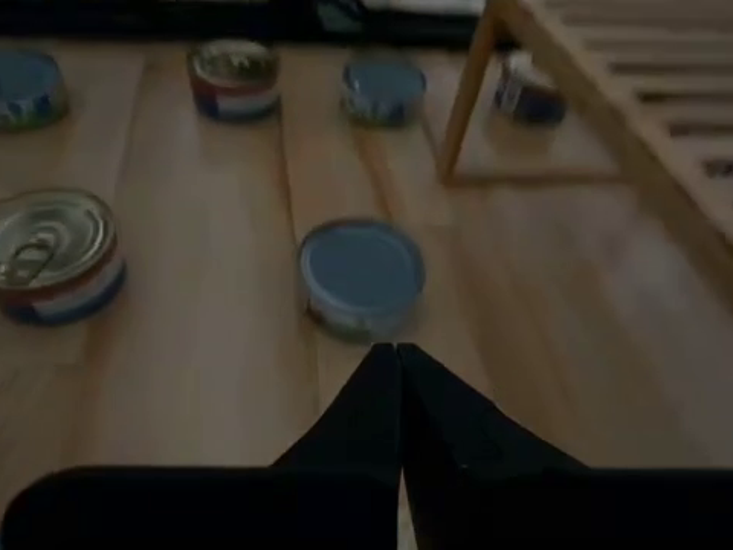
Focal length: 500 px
<question>How far does the spot at column 532, row 217 lie from the point of view of this shot?</question>
<answer>430mm.</answer>
<question>please estimate depth for the spot at column 170, row 61</question>
<answer>518mm.</answer>
<question>Could you estimate how far the spot at column 145, row 373 is from the camera?</question>
<answer>291mm.</answer>
<question>what is distance between the spot at column 145, row 373 and the spot at column 170, row 61</question>
<answer>371mm.</answer>
<question>How far does the camera sit from the spot at column 40, row 468?</question>
<answer>249mm.</answer>
<question>i need the depth for the spot at column 669, row 317</question>
<answer>378mm.</answer>
